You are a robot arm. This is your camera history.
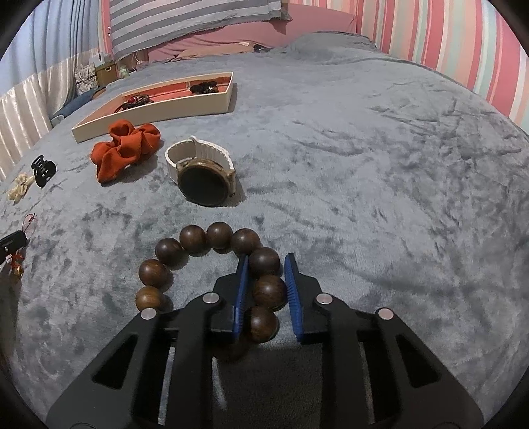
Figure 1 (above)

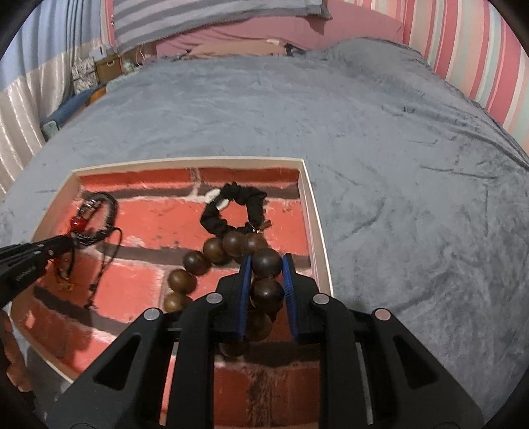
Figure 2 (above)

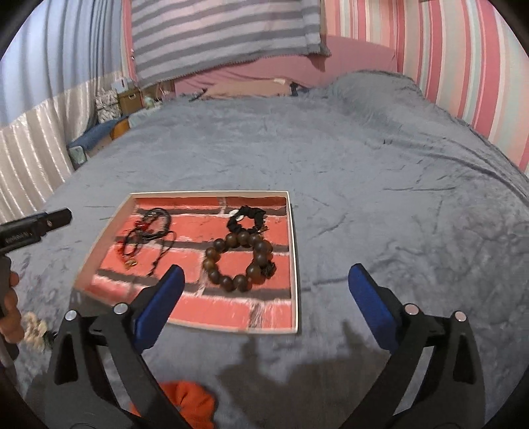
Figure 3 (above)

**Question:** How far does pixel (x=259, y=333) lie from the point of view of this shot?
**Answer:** 0.180 m

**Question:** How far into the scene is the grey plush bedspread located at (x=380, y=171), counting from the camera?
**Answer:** 0.450 m

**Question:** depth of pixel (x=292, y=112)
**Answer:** 0.882 m

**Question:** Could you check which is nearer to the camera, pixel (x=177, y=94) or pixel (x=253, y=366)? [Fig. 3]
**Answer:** pixel (x=253, y=366)

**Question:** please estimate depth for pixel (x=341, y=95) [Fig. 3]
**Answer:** 1.081 m

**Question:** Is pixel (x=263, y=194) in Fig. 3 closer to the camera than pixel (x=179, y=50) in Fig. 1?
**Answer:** yes

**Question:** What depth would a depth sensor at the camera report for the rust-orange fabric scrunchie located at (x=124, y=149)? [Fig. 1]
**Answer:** 0.164 m

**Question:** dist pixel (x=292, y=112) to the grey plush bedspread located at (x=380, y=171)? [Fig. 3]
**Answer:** 0.587 m

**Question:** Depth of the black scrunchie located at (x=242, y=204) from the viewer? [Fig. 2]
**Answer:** 0.208 m

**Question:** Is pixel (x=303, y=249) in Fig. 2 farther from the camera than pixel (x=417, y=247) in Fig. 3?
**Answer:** no

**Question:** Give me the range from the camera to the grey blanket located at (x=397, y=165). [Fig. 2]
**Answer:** 0.268 m

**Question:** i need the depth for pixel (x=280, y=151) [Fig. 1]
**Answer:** 0.209 m

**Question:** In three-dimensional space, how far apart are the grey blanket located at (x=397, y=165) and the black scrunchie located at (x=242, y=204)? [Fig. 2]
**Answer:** 0.249 m

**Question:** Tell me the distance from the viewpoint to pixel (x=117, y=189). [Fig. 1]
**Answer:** 0.174 m

